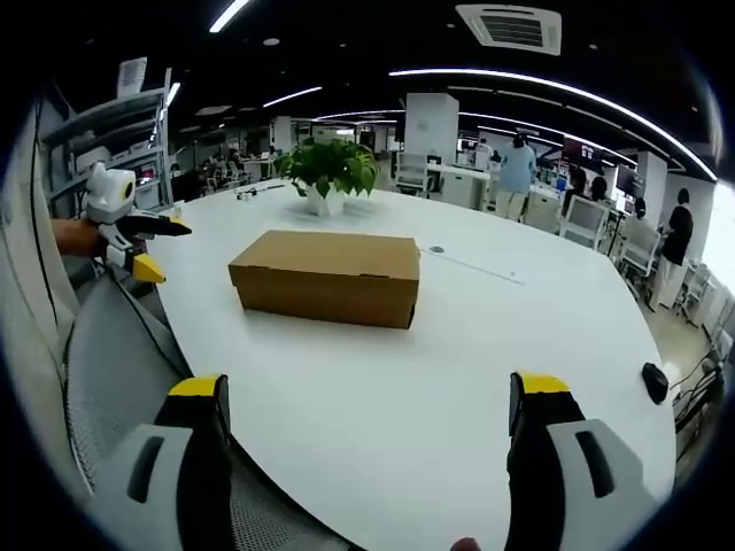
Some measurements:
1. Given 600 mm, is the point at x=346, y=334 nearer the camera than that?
Yep
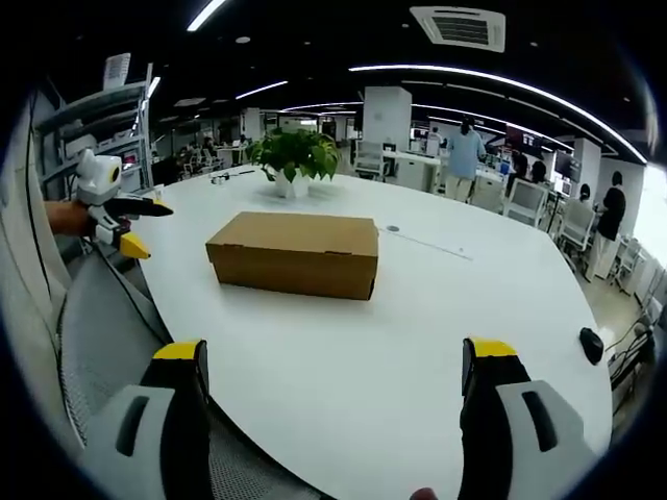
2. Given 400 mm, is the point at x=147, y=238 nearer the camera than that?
Nope
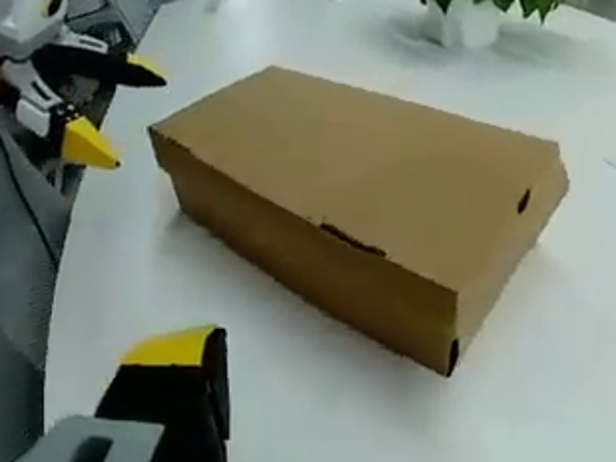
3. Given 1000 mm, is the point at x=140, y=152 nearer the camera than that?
Yep
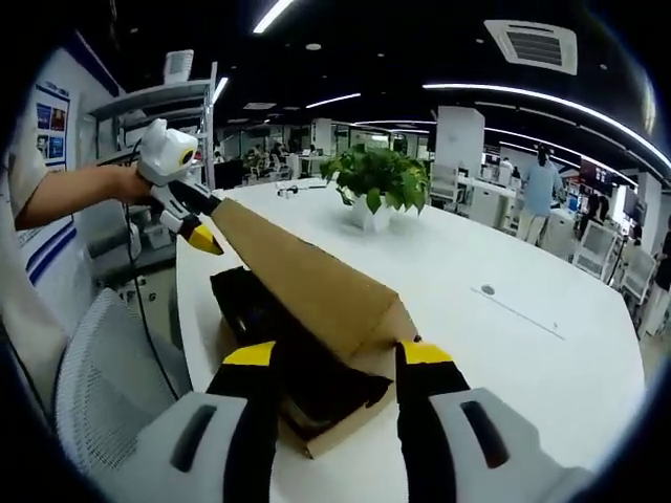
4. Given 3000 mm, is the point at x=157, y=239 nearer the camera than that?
Yep
